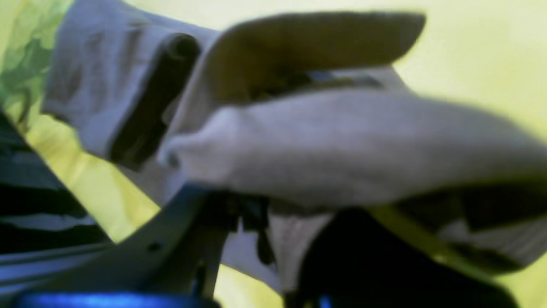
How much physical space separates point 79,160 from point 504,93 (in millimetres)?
374

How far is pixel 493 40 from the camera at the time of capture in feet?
0.534

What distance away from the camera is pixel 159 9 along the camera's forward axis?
27.7 cm

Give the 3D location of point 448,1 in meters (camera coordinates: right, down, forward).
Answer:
(0.112, -0.098, 0.174)

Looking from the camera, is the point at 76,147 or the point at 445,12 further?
the point at 76,147

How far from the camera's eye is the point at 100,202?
26.4 cm

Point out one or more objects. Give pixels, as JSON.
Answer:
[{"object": "T-shirt", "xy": [337, 142]}]

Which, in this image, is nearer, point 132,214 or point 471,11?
point 471,11

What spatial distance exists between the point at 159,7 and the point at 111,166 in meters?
0.176

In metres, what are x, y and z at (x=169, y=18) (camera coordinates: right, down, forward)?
(-0.108, -0.139, 0.268)

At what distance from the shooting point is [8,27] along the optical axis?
0.403 metres

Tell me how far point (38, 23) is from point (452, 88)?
518 mm

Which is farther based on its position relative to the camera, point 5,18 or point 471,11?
point 5,18

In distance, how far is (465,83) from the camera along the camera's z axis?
16.5 centimetres

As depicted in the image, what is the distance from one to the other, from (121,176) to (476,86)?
297mm

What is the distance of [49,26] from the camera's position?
35.6 centimetres

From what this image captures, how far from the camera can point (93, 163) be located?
0.276m

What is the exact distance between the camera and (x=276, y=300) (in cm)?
18.6
